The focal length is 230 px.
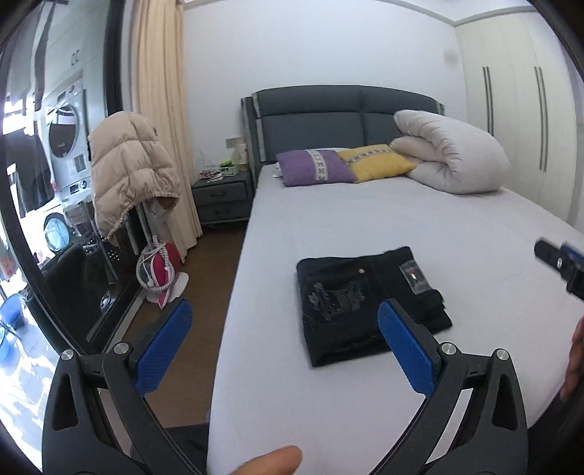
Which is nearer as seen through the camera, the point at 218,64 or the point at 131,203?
the point at 131,203

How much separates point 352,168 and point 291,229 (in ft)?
2.48

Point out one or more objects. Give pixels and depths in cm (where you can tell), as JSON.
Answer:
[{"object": "beige puffer jacket", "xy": [128, 168], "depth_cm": 82.5}, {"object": "purple pillow", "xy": [314, 168], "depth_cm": 119.5}, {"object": "white bed", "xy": [365, 227], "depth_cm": 69.5}, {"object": "nightstand", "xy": [223, 197], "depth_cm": 173.8}, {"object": "wardrobe", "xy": [518, 110]}, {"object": "yellow pillow", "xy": [376, 163], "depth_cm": 123.3}]

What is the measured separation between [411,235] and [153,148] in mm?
1253

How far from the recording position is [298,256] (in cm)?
56.7

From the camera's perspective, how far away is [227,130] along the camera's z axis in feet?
5.92

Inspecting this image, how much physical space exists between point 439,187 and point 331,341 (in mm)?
1130

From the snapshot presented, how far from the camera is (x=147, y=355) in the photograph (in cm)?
6.0

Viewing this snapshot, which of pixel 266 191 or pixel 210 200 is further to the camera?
pixel 210 200

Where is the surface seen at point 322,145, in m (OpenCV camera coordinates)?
(0.289, -0.790, 1.826)

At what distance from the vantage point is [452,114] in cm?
179.3

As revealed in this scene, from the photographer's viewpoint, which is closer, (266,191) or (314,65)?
(266,191)

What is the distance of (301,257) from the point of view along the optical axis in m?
0.56

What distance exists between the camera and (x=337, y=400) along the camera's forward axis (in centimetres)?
23.5

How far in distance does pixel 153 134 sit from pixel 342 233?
3.605ft

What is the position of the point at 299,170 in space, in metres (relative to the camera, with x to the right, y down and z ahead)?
(0.058, -0.362, 1.193)

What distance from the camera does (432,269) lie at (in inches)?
18.04

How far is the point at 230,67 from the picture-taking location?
152.5cm
